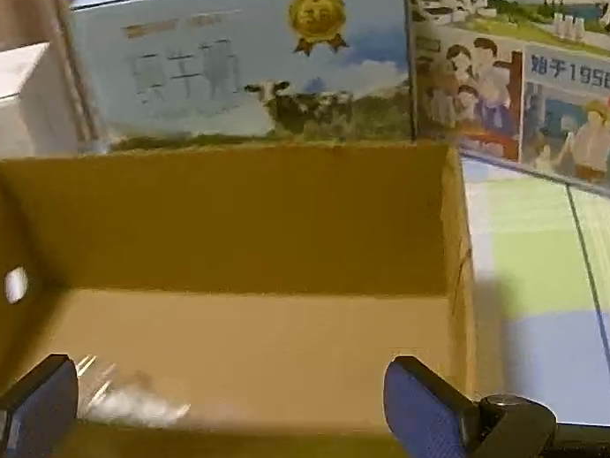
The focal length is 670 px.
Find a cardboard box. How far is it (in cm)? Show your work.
Location: (279, 38)
Edge pixels: (75, 46), (406, 35)
Apparent size = sqrt((406 - 75)^2 + (46 - 35)^2) = 331 px
Real size: about 26.7 cm
Distance = focal length * real size / apparent size = 670 * 26.7 / 331 = 54.0 cm
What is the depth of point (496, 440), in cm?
7.9
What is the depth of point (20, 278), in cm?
49.0
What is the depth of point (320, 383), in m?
0.408
